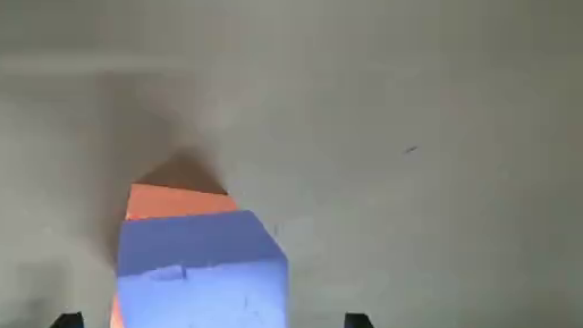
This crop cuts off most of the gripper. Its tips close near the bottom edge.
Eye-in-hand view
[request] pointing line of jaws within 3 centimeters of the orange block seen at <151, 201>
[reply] nope
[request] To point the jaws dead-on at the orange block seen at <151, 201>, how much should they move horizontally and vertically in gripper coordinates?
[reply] 4.3 centimeters left, 2.2 centimeters up
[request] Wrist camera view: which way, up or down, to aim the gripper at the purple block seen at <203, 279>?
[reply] up
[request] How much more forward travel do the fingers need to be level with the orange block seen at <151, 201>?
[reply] 9.6 centimeters
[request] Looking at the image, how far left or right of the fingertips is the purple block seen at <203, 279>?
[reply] 0.4 centimeters left
